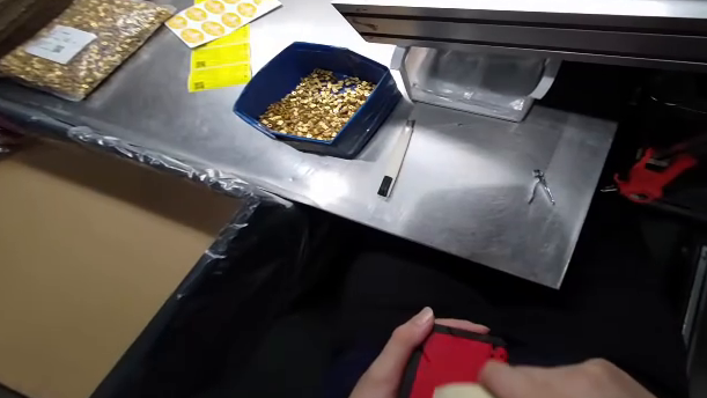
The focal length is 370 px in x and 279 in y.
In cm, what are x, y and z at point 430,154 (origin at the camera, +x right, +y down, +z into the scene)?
(9.9, -7.4, 48.3)

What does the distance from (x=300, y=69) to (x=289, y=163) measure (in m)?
0.175

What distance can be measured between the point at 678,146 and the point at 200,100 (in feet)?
2.352

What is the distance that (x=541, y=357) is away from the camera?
0.437 metres

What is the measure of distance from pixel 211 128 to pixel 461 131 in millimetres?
354

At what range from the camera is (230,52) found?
22.80 inches

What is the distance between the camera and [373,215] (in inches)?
19.61

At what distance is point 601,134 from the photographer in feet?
1.366

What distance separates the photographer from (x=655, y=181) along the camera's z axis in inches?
17.99

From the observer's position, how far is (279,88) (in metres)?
0.510

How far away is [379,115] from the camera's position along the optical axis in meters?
0.475

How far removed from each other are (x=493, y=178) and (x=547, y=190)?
70 millimetres

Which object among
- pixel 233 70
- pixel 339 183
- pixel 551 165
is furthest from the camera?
pixel 233 70

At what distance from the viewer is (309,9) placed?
22.31 inches

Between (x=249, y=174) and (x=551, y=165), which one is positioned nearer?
(x=551, y=165)

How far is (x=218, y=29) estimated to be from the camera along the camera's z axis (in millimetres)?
594

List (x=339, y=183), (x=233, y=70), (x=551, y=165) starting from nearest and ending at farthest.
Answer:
1. (x=551, y=165)
2. (x=339, y=183)
3. (x=233, y=70)

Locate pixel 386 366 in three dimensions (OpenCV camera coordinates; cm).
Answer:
(2.9, 15.7, 32.5)

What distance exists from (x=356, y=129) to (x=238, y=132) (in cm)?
19.6

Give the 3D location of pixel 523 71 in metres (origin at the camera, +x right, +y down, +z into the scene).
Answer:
(0.230, -0.226, 0.440)

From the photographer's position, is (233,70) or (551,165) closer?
(551,165)

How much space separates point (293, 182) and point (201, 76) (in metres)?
0.266
